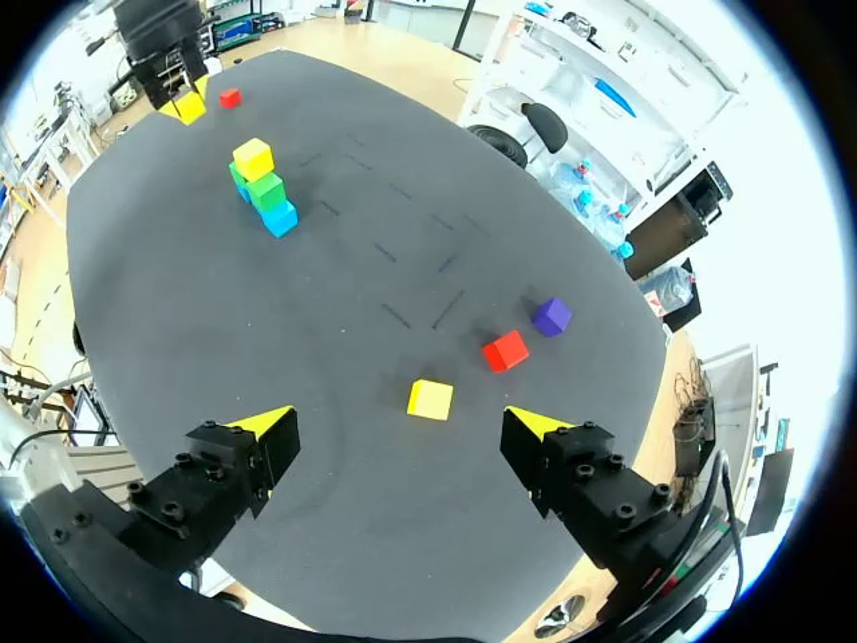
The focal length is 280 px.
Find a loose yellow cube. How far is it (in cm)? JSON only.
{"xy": [429, 397], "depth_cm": 23.2}
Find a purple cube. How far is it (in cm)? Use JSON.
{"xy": [549, 318], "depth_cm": 28.4}
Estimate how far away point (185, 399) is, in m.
0.209
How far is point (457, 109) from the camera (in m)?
1.655
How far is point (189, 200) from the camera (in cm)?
27.7
